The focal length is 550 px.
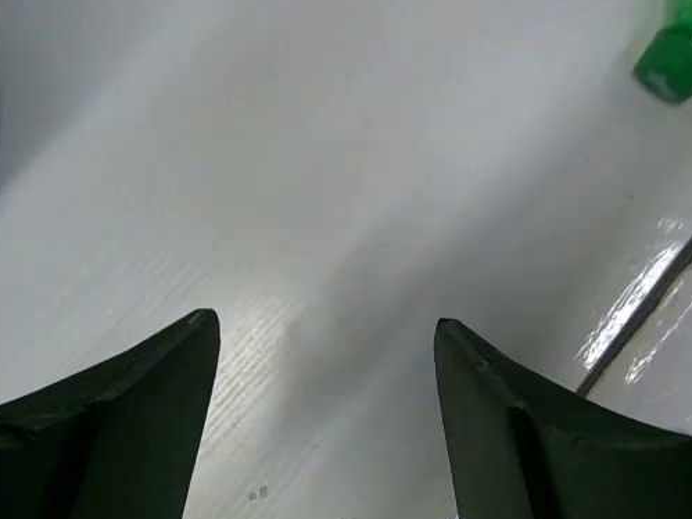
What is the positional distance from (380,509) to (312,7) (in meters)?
0.239

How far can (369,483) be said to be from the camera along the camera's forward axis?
23.9 cm

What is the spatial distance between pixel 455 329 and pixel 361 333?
0.122m

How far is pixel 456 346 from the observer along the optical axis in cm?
12.0

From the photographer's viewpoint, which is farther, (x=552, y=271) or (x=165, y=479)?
(x=552, y=271)

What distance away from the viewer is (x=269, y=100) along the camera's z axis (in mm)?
263

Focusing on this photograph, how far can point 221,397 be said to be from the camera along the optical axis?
0.244 meters

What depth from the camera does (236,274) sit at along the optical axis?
9.90 inches

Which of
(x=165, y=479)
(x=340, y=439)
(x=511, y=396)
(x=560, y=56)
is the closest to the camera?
(x=511, y=396)

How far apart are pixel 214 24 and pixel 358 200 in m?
0.113

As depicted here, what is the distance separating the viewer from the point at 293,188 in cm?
25.8

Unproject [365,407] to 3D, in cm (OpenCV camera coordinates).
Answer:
(0.9, 6.6, 24.4)

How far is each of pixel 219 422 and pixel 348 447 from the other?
0.059 meters

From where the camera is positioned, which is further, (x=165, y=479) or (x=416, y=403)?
(x=416, y=403)

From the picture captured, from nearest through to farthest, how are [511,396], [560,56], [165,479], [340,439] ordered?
1. [511,396]
2. [165,479]
3. [340,439]
4. [560,56]

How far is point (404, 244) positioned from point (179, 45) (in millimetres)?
147

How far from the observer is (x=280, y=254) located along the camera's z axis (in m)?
0.253

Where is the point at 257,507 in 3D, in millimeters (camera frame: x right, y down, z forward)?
(-39, 109, 238)

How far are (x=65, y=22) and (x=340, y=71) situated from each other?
0.138 metres

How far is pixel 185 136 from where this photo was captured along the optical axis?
26.0 cm

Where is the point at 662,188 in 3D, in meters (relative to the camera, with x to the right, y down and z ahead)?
(0.151, -0.034, 0.258)

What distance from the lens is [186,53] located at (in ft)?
0.873

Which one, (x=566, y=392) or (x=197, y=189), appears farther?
(x=197, y=189)
